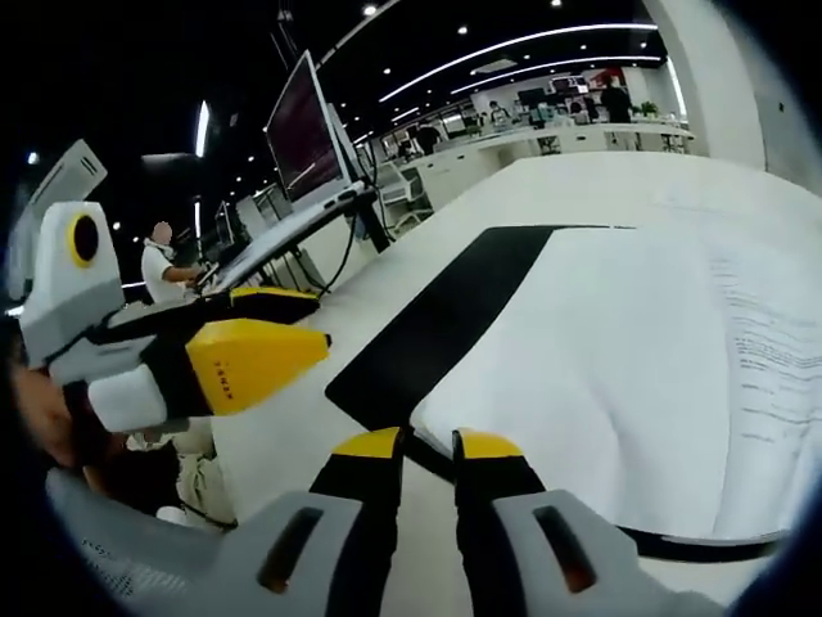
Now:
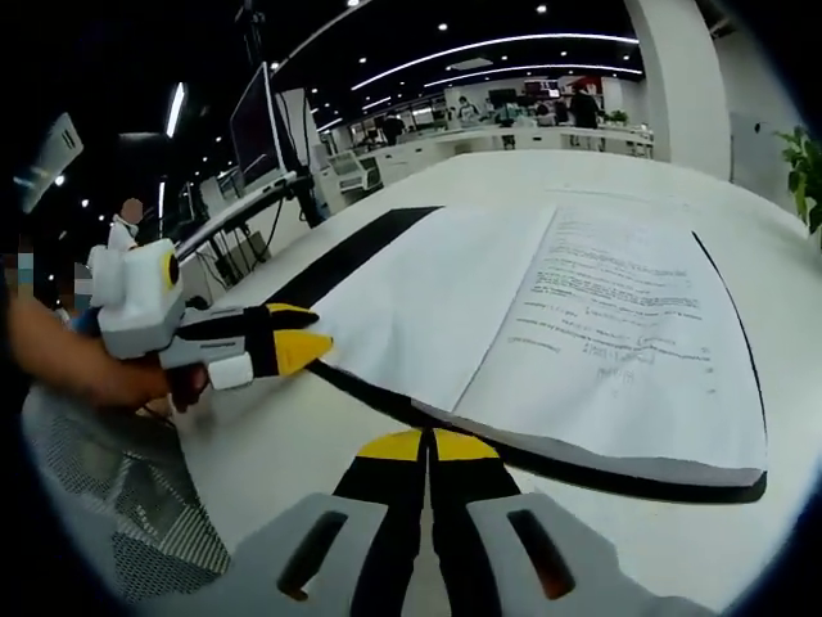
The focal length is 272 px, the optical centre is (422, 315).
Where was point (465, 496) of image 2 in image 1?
on the gripper
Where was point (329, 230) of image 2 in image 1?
[413, 254]
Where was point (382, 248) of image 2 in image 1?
[516, 286]
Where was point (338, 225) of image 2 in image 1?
[423, 248]
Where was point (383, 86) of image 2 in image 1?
[410, 96]
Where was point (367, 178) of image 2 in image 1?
[410, 188]
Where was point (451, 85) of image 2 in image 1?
[477, 90]
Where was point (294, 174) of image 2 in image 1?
[362, 184]
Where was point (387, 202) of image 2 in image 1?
[475, 219]
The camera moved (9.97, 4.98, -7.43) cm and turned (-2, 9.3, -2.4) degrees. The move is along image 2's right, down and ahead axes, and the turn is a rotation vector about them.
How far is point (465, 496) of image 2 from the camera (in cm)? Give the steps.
Same point in image 1: it moves with the camera, so can't triangulate
Depth by eye: about 6.1 cm
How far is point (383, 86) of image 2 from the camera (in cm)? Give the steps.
Same point in image 1: (410, 96)
Lens distortion: too large to triangulate
Depth by eye: about 425.2 cm
